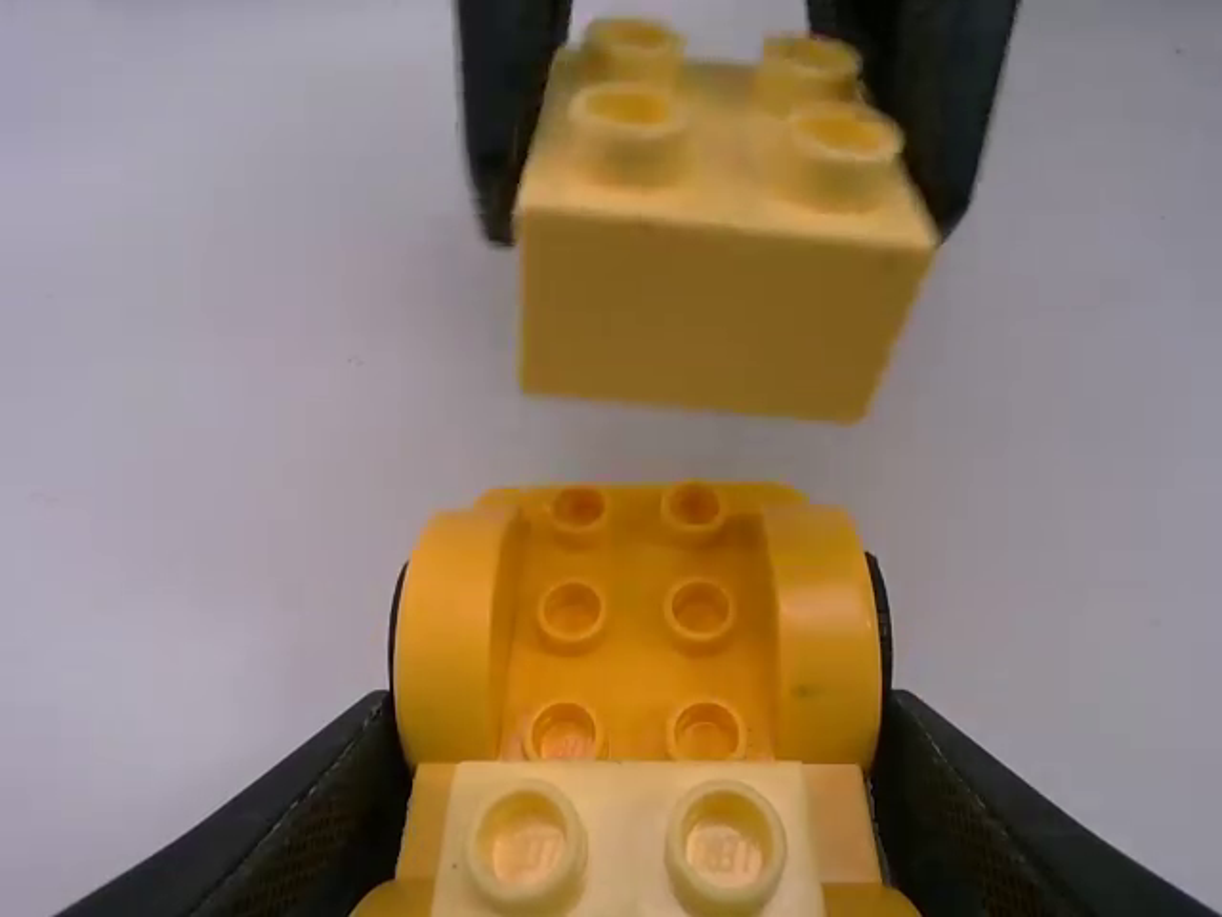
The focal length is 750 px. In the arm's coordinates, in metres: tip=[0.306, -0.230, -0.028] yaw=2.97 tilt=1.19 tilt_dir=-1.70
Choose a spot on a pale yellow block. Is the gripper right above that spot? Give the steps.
Pale yellow block: at (621, 837)
Going straight down, the gripper lands at: (631, 736)
Offset right in the image ~ 0.002 m
Offset up in the image ~ -0.020 m
Image right, in the arm's axes = (cos(yaw), sin(yaw)) = (cos(2.97), sin(2.97)) = (-0.985, 0.171)
Image up, in the arm's axes = (-sin(yaw), cos(yaw)) = (-0.171, -0.985)
Move = offset right * image right + offset up * image up = 0.002 * (-0.985, 0.171) + (-0.020) * (-0.171, -0.985) = (0.001, 0.020) m
Target = tip + move = (0.306, -0.230) + (0.001, 0.020) = (0.307, -0.210) m
Distance to move = sqrt(0.001**2 + 0.020**2) = 0.02002 m
Lined up (within 0.02 m)? 0.02002 >= 0.02, so no
